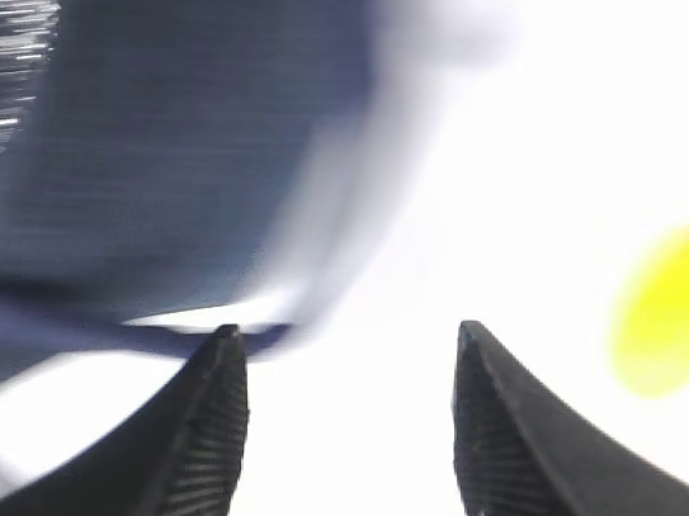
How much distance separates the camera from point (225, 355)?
102 millimetres

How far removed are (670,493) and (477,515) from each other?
4.3cm

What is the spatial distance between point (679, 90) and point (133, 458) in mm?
241

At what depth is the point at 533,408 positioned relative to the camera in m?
0.09

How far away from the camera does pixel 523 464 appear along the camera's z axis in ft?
0.26

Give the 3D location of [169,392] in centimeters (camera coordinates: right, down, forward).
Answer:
(-2.6, 2.0, 9.3)

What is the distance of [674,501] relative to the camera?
0.218 feet

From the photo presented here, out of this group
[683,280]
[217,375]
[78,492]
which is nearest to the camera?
[78,492]

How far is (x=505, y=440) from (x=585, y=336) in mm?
218

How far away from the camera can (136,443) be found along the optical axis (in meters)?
0.08

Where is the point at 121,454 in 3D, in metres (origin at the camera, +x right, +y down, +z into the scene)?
(-0.027, 0.024, 0.077)

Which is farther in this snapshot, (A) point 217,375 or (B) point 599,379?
(B) point 599,379

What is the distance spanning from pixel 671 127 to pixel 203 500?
22.8 cm

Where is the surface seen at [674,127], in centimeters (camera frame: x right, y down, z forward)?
(12.8, -5.1, 24.1)

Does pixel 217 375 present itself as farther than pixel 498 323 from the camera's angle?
No

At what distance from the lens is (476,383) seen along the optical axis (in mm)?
100

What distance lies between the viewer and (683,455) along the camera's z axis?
257mm

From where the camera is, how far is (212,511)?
97mm

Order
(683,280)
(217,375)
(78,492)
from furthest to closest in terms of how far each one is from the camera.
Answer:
(683,280), (217,375), (78,492)

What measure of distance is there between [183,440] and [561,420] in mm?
50

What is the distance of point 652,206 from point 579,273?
4.6 cm

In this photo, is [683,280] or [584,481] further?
[683,280]

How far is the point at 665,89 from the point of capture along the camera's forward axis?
242 mm
